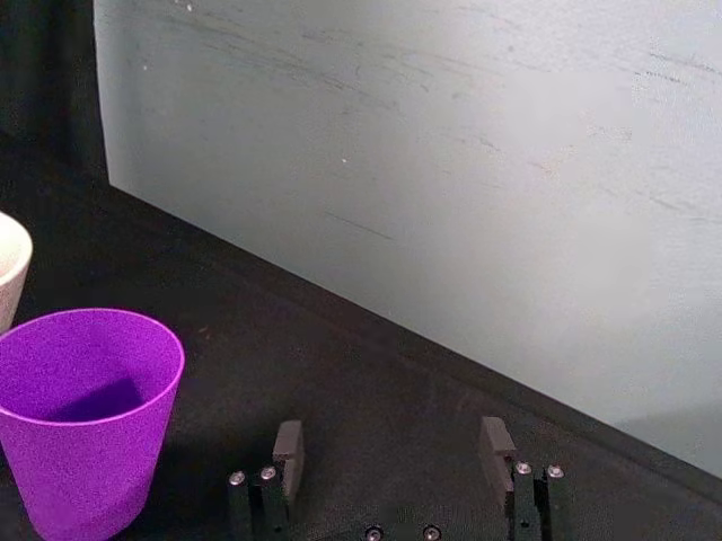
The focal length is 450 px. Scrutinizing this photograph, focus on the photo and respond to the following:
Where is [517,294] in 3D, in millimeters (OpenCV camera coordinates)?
(233, 35, 660)

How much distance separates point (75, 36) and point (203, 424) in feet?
2.378

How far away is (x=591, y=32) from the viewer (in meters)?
0.517

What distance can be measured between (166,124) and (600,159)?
71.4 cm

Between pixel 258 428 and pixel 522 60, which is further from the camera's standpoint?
pixel 522 60

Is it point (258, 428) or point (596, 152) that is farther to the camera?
point (596, 152)

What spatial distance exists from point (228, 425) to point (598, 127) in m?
0.540

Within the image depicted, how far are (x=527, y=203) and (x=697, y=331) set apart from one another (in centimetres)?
27.8

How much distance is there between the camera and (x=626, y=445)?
0.334m

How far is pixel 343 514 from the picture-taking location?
9.67 inches

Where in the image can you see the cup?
(84, 418)

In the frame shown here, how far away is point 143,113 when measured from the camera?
81.9 cm

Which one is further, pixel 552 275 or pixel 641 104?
pixel 552 275

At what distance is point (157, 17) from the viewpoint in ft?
2.429

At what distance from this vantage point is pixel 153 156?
2.766 ft

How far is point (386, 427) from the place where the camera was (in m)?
0.301

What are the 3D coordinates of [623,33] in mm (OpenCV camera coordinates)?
(302, -273, 505)

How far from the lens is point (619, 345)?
62.7 cm
